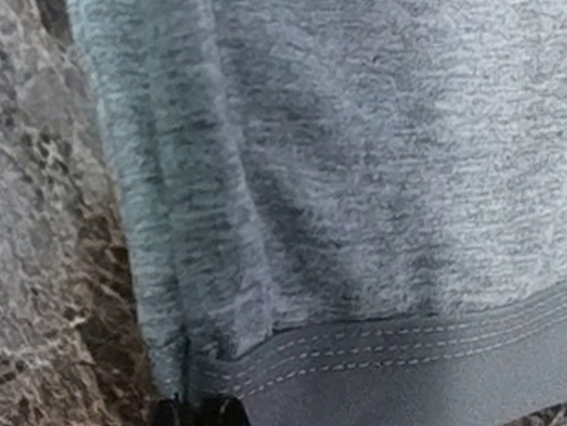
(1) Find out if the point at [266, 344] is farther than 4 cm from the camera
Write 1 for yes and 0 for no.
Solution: 1
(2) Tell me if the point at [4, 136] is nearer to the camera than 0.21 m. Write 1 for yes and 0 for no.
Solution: 1
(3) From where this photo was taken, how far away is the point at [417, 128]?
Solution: The camera is 10.9 cm from the point at [417, 128].
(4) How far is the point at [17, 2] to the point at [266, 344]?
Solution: The distance is about 7.1 cm.
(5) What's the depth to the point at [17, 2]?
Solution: 8.9 cm from the camera.
